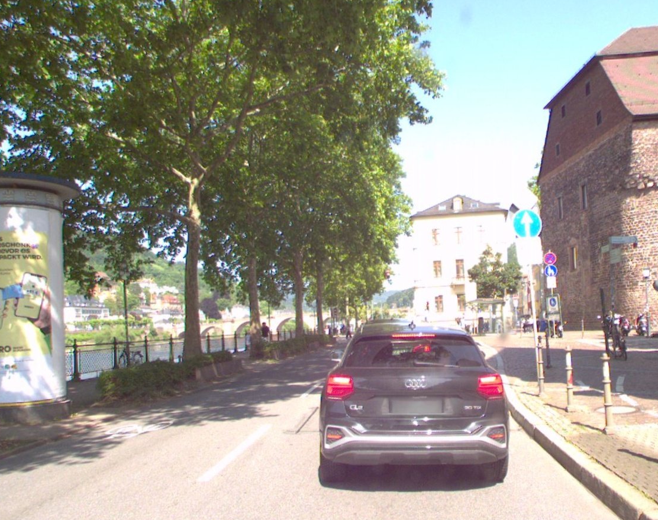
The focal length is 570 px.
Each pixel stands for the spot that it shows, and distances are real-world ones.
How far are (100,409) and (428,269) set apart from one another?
5899 cm

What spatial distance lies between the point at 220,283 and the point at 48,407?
30.2 meters

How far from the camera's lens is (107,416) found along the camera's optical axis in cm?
1120

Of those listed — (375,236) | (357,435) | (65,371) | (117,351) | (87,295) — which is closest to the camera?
(357,435)

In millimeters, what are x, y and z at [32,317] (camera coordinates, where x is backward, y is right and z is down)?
(-10628, -5109, 1056)

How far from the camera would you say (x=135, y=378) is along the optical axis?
12.9 metres

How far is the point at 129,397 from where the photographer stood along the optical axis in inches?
505

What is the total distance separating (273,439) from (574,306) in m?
44.6

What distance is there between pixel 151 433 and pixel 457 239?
6233 cm

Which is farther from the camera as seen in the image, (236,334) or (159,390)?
(236,334)

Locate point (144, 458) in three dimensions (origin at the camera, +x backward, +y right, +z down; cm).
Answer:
(-706, -222, 240)

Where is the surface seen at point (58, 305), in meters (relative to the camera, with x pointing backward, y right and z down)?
(-11.13, -4.89, 0.88)

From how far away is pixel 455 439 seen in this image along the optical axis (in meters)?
4.74

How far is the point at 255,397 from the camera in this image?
1221cm

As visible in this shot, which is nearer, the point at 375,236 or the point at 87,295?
the point at 87,295

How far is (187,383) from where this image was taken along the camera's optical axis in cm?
1709

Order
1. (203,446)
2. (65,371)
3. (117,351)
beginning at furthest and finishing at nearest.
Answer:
(117,351)
(65,371)
(203,446)

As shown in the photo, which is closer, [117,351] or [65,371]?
[65,371]

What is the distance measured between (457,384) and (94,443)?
19.7ft

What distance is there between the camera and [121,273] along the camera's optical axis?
69.1 feet

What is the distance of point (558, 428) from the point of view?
6533mm

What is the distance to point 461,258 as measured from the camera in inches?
2662

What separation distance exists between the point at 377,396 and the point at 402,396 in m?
0.24
